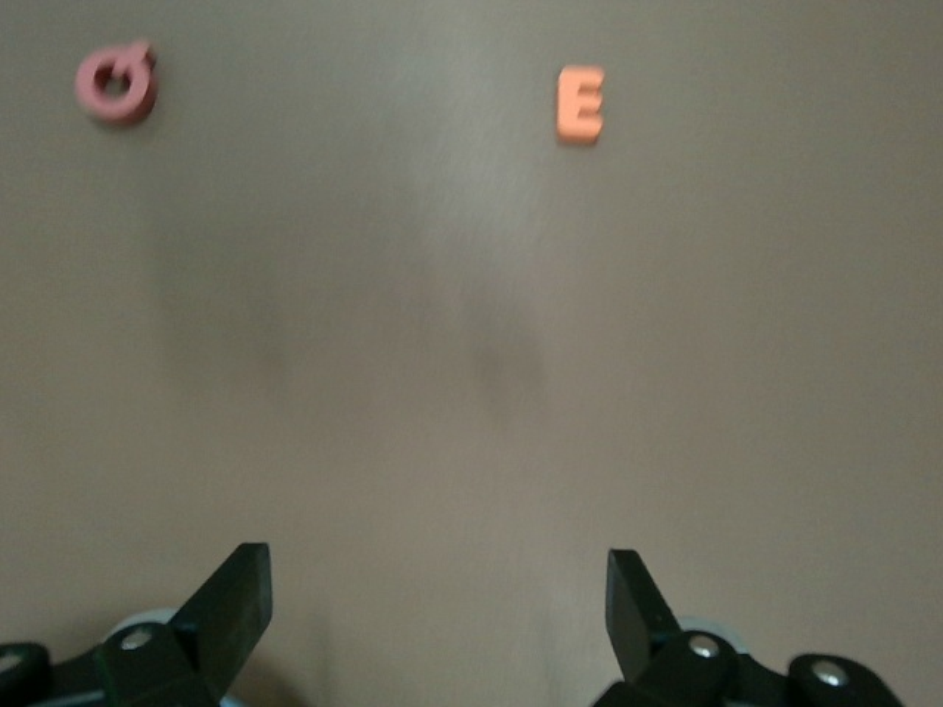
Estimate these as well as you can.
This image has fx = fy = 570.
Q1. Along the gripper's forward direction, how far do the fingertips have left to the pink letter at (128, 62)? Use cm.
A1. I'd say 11.2 cm.

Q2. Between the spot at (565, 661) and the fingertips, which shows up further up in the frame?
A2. The fingertips are further up in the frame.

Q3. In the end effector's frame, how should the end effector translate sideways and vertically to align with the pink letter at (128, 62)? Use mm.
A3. You'd move 149 mm left and 189 mm up.

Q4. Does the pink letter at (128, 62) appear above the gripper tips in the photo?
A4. Yes.

